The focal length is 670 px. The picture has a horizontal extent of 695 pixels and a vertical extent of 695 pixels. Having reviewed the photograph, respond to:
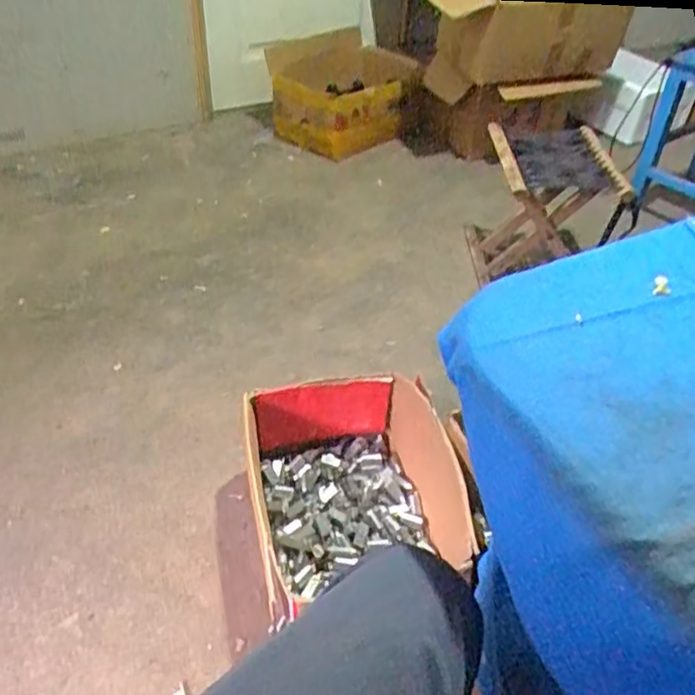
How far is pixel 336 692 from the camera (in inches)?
16.22

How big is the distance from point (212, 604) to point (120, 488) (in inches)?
12.24

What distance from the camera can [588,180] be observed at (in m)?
1.526

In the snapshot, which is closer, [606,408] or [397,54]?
[606,408]

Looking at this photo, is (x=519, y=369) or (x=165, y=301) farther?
(x=165, y=301)

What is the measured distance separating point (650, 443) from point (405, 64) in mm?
2527

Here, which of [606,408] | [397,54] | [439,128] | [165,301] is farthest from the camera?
[397,54]

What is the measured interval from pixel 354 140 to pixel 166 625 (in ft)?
5.991

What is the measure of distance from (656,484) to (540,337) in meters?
0.141

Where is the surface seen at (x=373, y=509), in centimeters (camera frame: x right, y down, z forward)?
(4.3, 26.3, 108.7)

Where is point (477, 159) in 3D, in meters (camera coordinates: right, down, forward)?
(0.401, -0.582, 2.068)

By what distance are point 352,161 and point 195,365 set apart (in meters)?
1.234

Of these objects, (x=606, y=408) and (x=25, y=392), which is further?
(x=25, y=392)

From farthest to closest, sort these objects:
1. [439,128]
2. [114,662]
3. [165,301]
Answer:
[439,128], [165,301], [114,662]

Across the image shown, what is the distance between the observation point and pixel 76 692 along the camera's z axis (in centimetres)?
90.5

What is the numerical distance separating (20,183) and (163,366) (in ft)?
3.464

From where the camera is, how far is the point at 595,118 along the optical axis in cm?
223.5

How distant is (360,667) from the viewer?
42.5cm

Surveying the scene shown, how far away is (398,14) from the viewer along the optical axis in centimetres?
250.1

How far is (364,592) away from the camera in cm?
48.4

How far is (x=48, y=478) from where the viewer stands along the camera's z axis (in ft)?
3.897

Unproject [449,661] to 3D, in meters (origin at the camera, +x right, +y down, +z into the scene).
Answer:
(0.069, 0.211, 0.451)

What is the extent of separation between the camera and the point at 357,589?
491 mm
